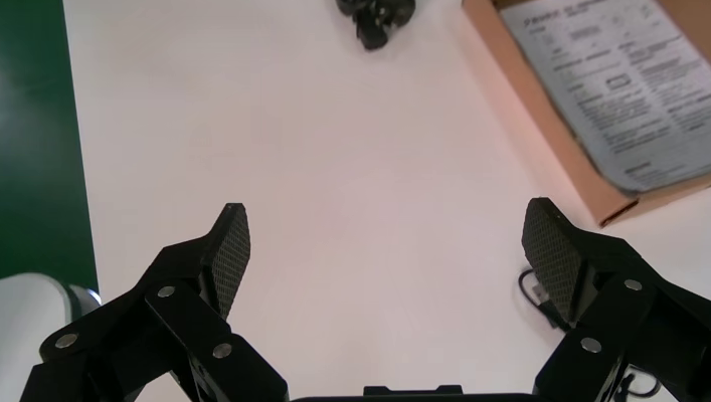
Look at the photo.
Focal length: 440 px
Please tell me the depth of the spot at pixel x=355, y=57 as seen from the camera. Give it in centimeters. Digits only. 39.4
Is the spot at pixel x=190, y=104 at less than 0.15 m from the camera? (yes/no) no
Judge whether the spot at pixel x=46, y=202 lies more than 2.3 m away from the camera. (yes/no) no
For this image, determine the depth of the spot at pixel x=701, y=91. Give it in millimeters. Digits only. 364
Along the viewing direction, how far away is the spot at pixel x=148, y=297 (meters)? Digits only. 0.097
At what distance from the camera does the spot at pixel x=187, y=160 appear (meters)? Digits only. 0.354
